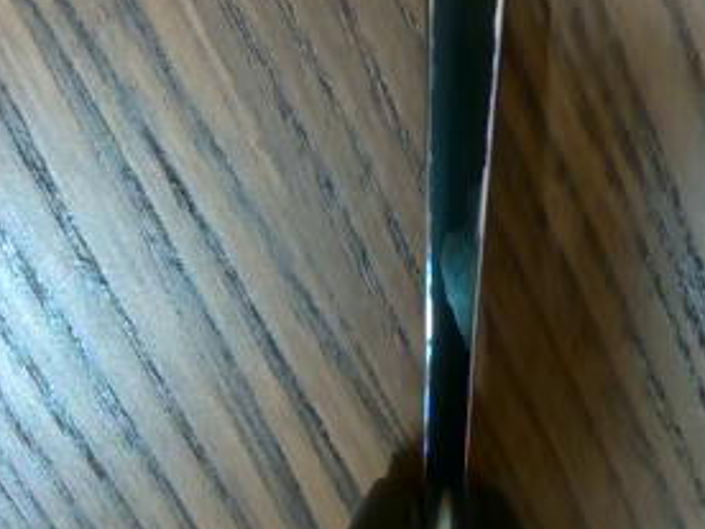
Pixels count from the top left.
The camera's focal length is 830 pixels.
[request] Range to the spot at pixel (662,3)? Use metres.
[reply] around 0.074 m
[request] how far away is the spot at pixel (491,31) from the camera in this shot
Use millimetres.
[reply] around 77 mm
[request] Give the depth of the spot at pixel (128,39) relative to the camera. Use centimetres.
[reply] around 8.2 cm
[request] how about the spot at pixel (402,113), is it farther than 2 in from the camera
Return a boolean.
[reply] true
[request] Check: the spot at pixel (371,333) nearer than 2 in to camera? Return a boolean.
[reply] false
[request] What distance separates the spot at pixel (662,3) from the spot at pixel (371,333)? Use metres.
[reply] around 0.045 m
